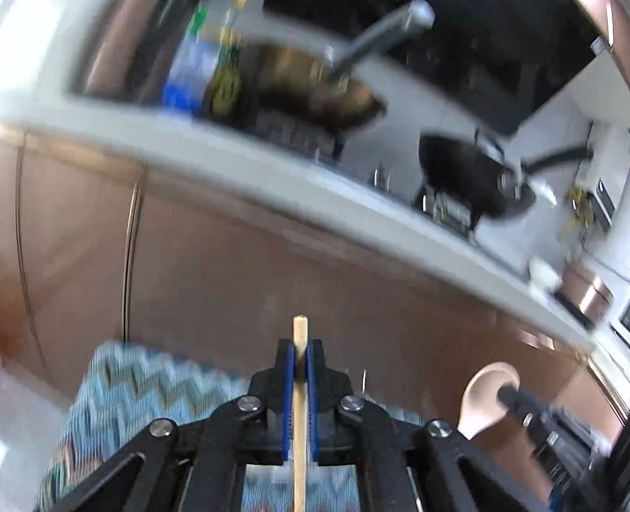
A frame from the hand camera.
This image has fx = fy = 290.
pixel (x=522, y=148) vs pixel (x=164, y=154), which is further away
Pixel (x=522, y=148).

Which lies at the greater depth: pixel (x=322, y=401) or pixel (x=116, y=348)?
Pixel (x=116, y=348).

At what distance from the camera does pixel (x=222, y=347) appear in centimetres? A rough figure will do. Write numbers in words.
Thirty-nine centimetres.

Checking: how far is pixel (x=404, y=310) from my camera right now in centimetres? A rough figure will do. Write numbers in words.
Thirty-seven centimetres.

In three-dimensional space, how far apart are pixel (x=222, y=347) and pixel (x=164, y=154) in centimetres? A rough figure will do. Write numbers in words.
Twenty-eight centimetres.

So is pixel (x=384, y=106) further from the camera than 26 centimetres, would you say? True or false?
True.

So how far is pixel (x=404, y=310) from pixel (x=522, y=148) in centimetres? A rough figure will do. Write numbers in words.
Ninety-six centimetres.

